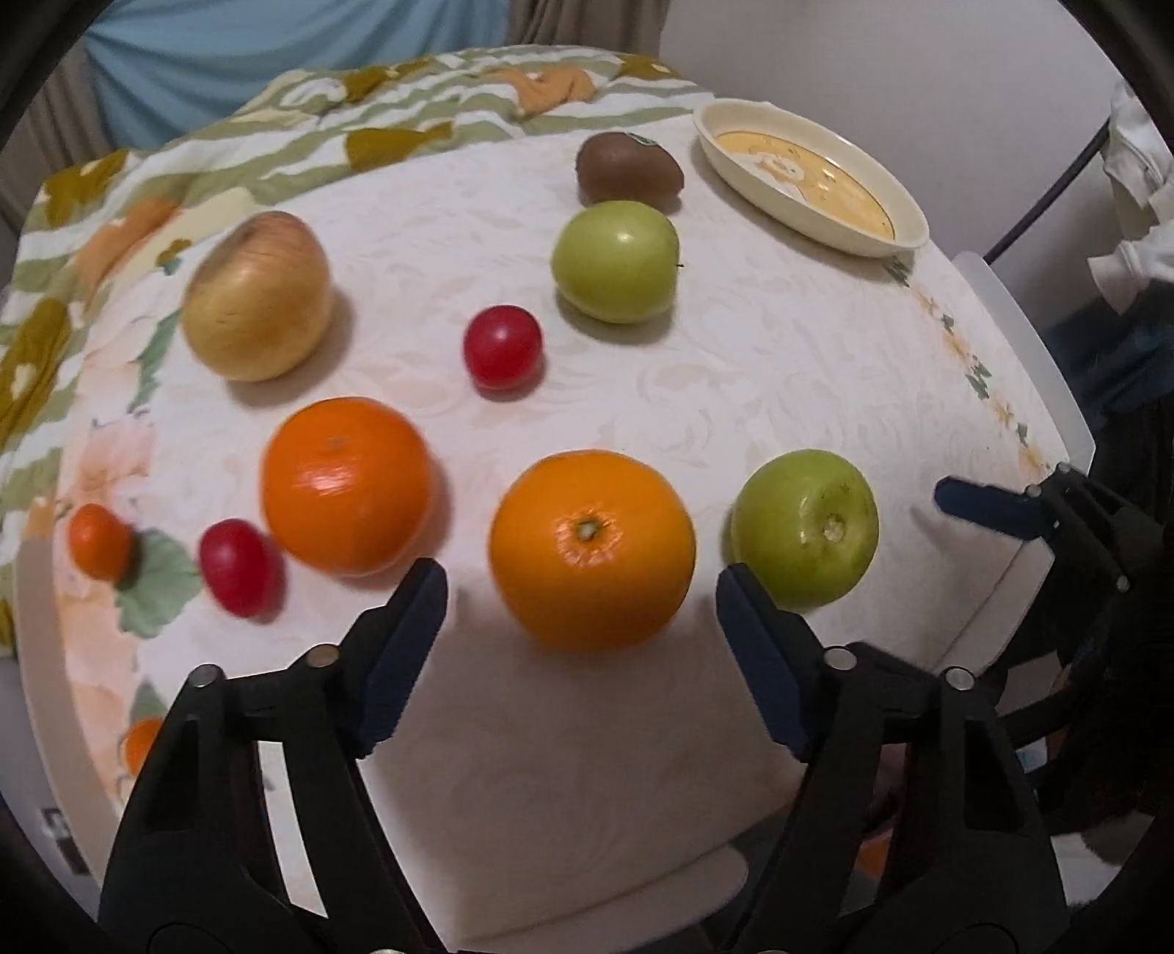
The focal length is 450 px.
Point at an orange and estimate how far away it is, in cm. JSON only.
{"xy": [593, 544], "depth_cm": 10.9}
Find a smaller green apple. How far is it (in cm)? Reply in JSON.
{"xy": [805, 525], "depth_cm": 11.7}
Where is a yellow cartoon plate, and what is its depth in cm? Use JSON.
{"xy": [792, 166], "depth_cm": 29.1}
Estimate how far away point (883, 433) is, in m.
0.188
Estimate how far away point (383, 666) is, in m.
0.072
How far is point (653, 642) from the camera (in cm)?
13.9
